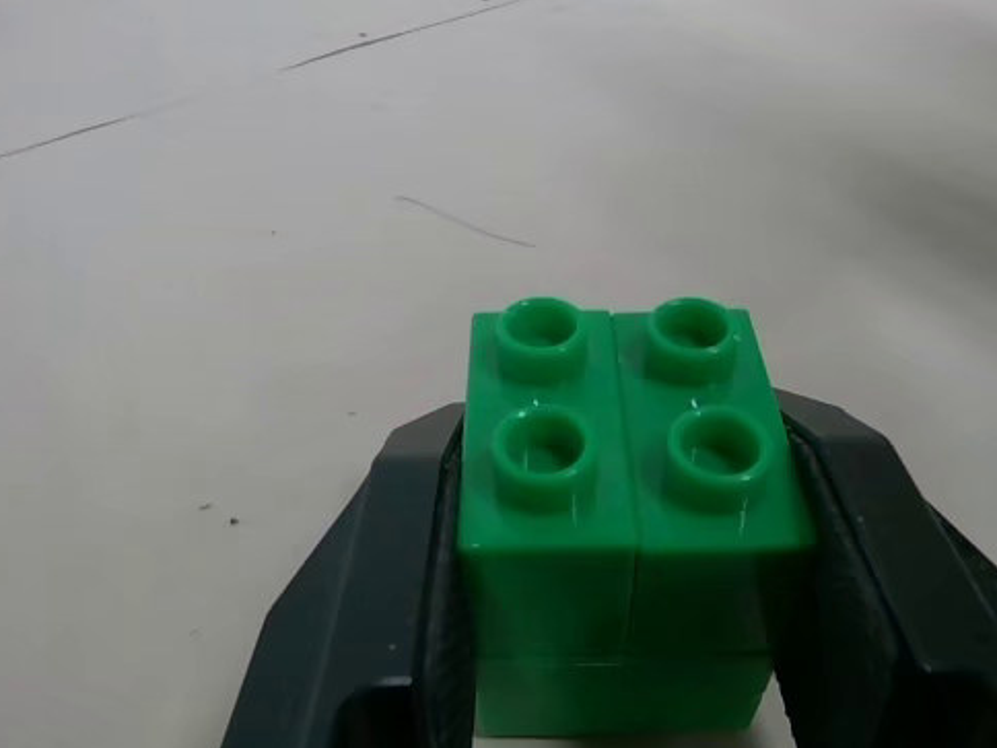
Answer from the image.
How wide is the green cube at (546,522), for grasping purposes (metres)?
0.015 metres
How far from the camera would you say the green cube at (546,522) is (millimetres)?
70 millimetres
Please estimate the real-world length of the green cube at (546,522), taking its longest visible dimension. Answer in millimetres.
36 millimetres
